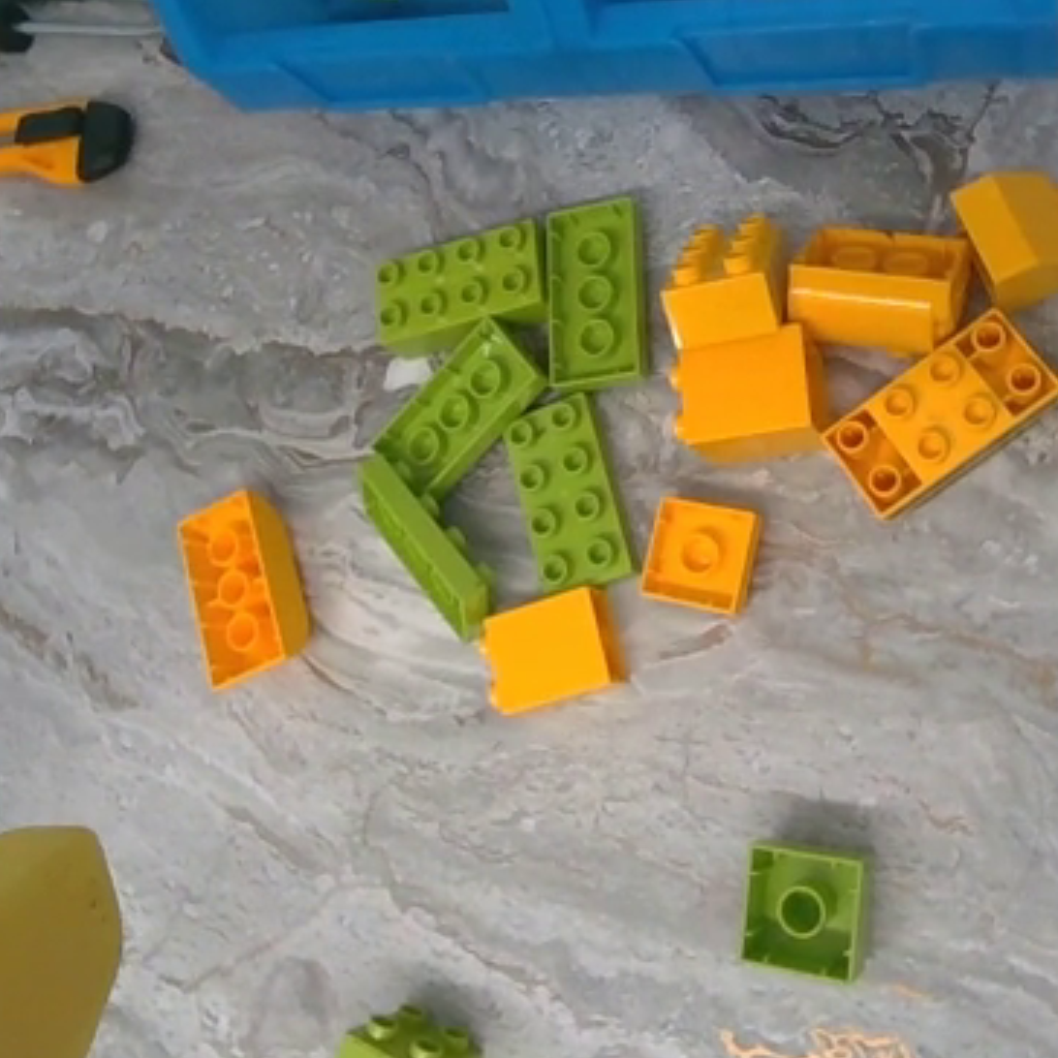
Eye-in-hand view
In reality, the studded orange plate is 1.4 inches wide.
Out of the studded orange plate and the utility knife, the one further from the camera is the utility knife.
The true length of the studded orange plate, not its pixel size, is 2.5 inches.
